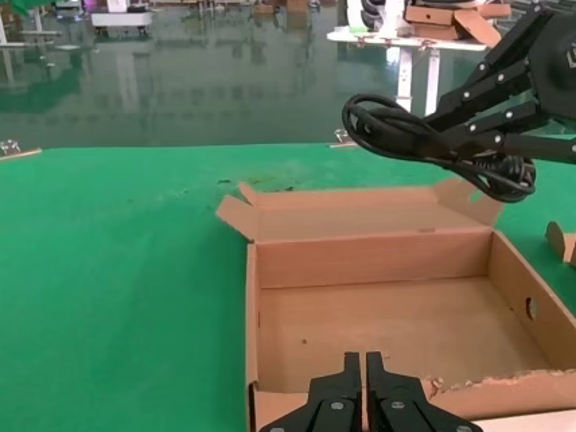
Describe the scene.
An open, empty cardboard box sits on a green surface, with a black gripper at the bottom edge of the view. Another black robotic arm at the right holds a bundled black cable above it. Behind the table is a shiny floor with tables and other items in the background.
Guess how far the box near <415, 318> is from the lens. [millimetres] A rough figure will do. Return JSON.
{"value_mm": 484}
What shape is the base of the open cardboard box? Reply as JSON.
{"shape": "rectangular"}
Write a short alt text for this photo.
A black robotic gripper holds a coiled cable above an open cardboard box on a green surface.
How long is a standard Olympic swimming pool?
A standard Olympic swimming pool is 50 metres long.
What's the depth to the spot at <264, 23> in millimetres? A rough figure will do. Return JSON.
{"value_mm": 5734}
